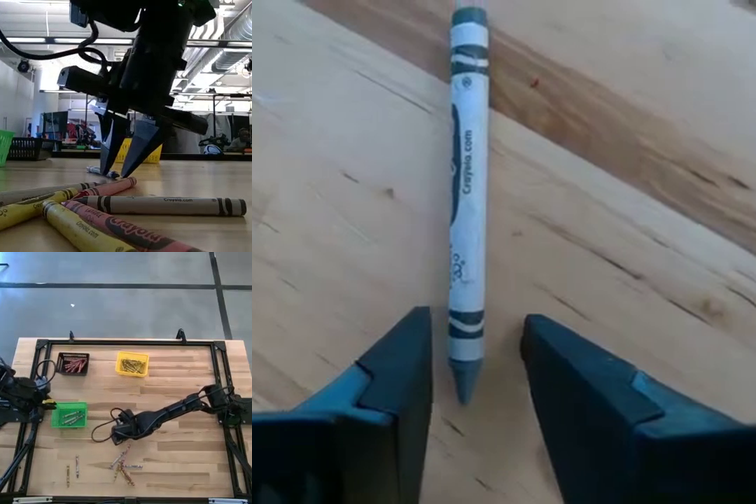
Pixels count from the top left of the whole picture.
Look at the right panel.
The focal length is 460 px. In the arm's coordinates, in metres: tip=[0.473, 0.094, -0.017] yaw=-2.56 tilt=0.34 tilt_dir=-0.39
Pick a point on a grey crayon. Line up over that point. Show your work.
Grey crayon: pixel (467, 196)
Where the gripper would land: (494, 330)
Offset right in the image ≈ -0.004 m
Offset up in the image ≈ 0.031 m
Image right, in the arm's axes = (cos(yaw), sin(yaw)) = (cos(-2.56), sin(-2.56)) = (-0.836, -0.549)
Image up, in the arm's axes = (-sin(yaw), cos(yaw)) = (0.549, -0.836)
Move = offset right * image right + offset up * image up = -0.004 * (-0.836, -0.549) + 0.031 * (0.549, -0.836) = (0.020, -0.024) m
Goal = tip + move = (0.473, 0.094) + (0.020, -0.024) = (0.493, 0.070) m
Distance to move = sqrt(0.020^2 + (-0.024)^2) = 0.031 m
Lined up to begin with (within 0.02 m)? 0.031 >= 0.02, so no
